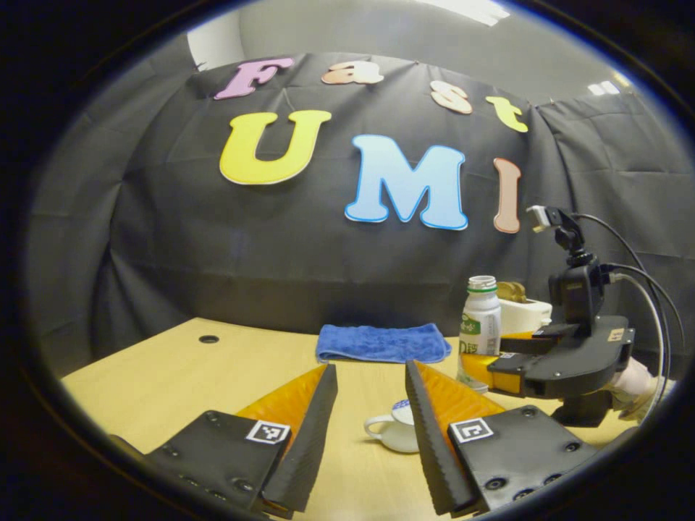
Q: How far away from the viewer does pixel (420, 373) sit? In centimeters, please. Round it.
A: 12 cm
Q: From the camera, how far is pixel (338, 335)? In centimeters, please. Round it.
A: 58 cm
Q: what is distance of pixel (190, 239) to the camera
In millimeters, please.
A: 592 mm
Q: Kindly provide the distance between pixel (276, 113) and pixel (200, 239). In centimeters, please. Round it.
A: 55 cm
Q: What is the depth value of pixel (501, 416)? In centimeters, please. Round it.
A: 5 cm
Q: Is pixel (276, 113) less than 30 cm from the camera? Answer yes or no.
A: no
